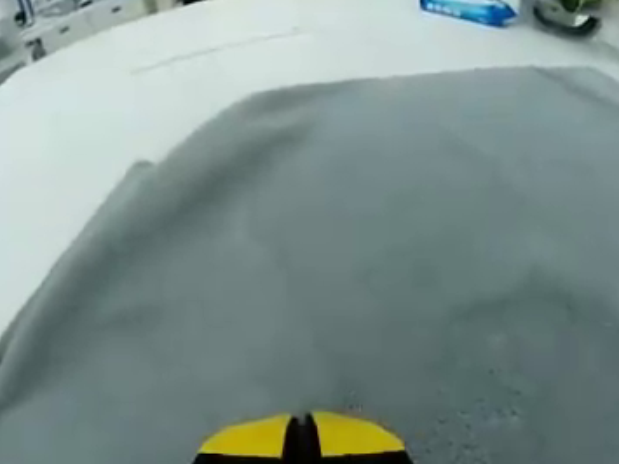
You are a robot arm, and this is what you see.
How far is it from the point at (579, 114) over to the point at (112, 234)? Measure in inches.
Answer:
15.7
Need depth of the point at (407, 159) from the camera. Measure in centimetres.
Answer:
22.3
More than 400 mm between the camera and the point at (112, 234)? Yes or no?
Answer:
No
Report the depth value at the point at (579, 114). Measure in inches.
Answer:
10.8
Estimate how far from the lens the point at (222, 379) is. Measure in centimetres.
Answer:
13.2
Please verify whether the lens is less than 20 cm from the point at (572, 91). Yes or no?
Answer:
No
